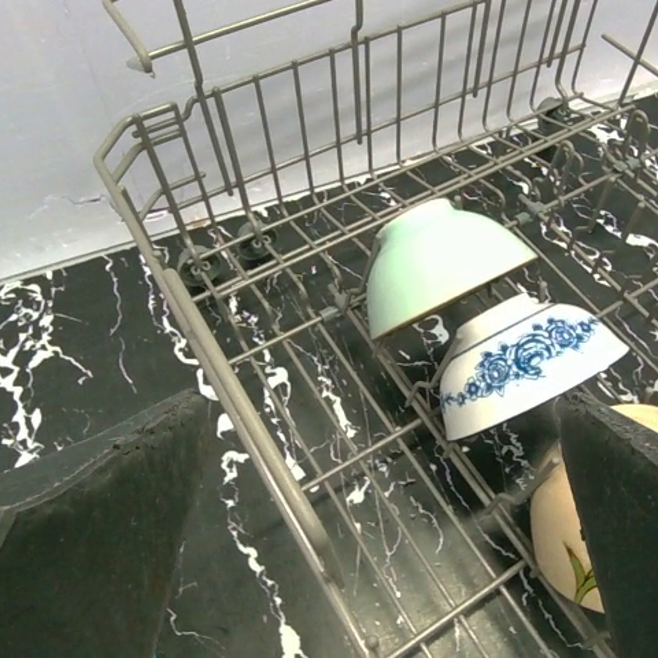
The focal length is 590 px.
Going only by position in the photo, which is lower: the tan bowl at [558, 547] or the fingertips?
The tan bowl at [558, 547]
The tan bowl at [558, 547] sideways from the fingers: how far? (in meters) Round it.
Right by 0.08 meters
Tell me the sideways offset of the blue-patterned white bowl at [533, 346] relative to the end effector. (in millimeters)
Right by 76 millimeters
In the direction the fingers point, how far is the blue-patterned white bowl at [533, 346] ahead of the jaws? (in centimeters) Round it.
11 centimeters
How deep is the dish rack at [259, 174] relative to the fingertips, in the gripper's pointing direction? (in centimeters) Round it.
31 centimeters
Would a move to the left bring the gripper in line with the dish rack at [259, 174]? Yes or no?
Yes
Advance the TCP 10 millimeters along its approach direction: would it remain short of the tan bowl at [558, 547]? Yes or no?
Yes
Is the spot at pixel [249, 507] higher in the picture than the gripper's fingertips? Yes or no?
No
